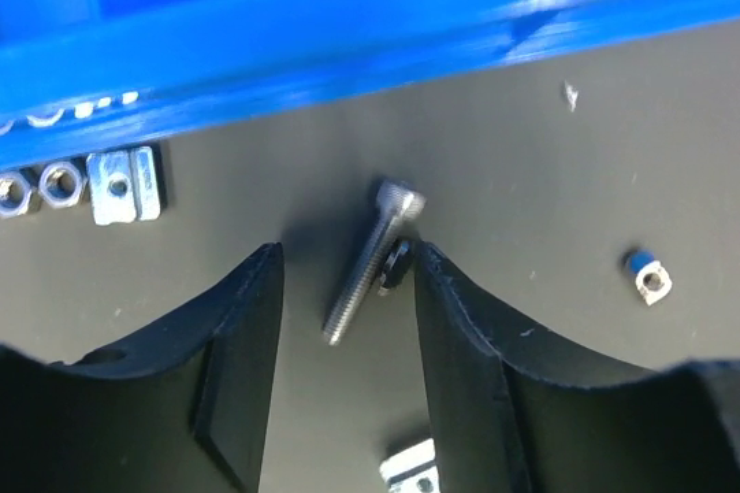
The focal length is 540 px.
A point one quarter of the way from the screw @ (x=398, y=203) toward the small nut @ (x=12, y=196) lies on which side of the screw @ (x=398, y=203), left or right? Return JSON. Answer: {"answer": "left"}
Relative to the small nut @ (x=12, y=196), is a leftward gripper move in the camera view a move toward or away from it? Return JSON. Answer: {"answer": "toward"}
